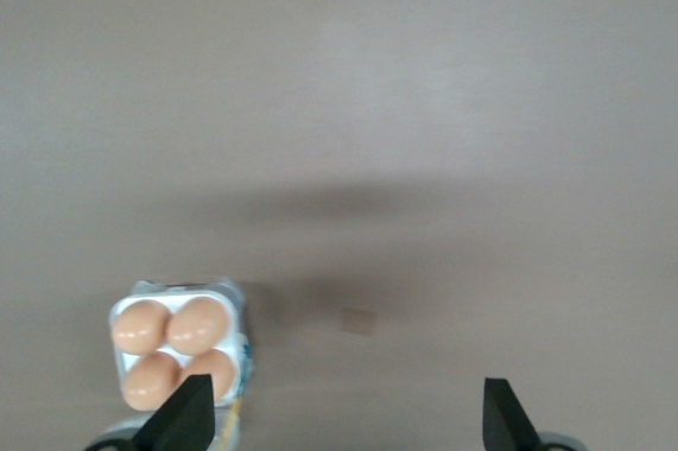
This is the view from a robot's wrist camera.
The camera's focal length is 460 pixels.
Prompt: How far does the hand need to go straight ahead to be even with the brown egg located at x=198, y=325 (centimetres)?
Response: 18.8

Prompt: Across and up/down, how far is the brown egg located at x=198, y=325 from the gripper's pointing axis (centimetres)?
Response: 13.0 to the left and 4.4 down

